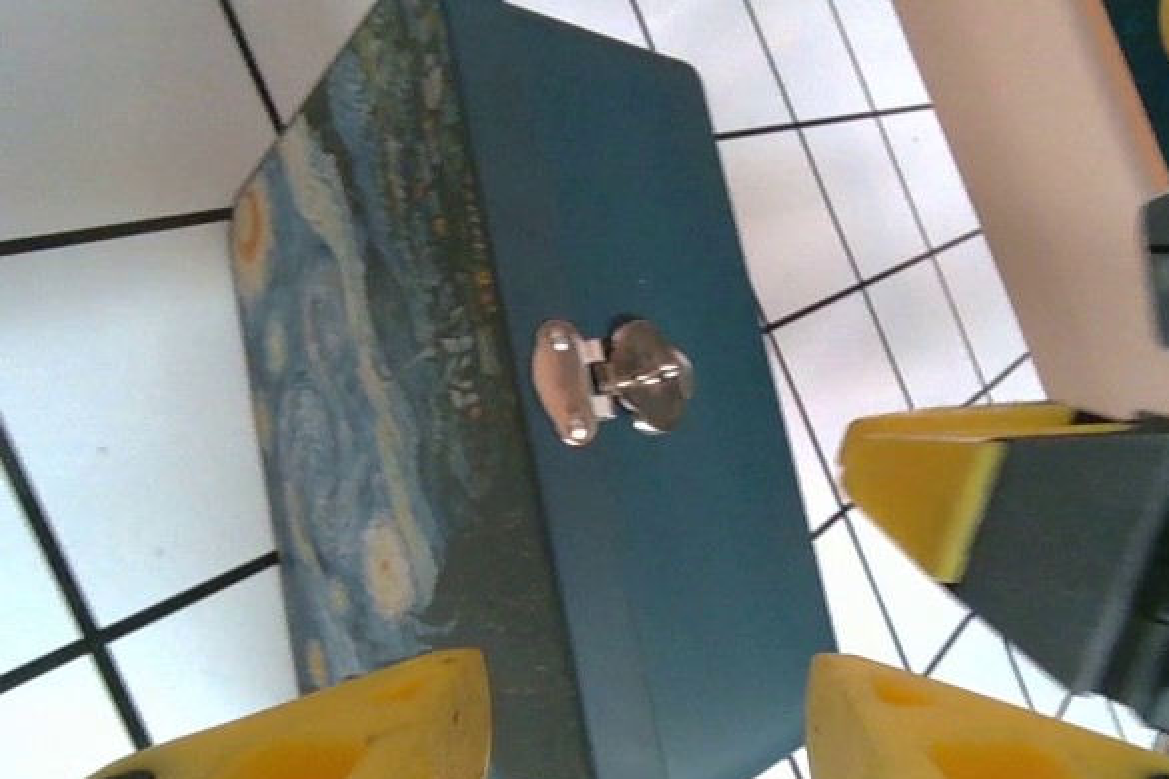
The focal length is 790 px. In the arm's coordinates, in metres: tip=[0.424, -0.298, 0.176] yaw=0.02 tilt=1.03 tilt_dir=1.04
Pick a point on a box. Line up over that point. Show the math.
Box: pixel (582, 440)
Spot straight below the gripper: (244, 693)
Offset right in the picture ≈ 0.014 m
Offset up in the picture ≈ 0.042 m
Picture right, in the arm's axes = (cos(yaw), sin(yaw)) = (cos(0.02), sin(0.02)) = (1.000, 0.020)
Picture up, in the arm's axes = (-sin(yaw), cos(yaw)) = (-0.020, 1.000)
Move = offset right · picture right + offset up · picture up = 0.014 · (1.000, 0.020) + 0.042 · (-0.020, 1.000) = (0.013, 0.042) m
New position = tip + move = (0.424, -0.298) + (0.013, 0.042) = (0.437, -0.256) m
Length of the move = √(0.013² + 0.042²) = 0.044 m
Lined up before the move (within 0.02 m)? 0.044 ≥ 0.02, so no
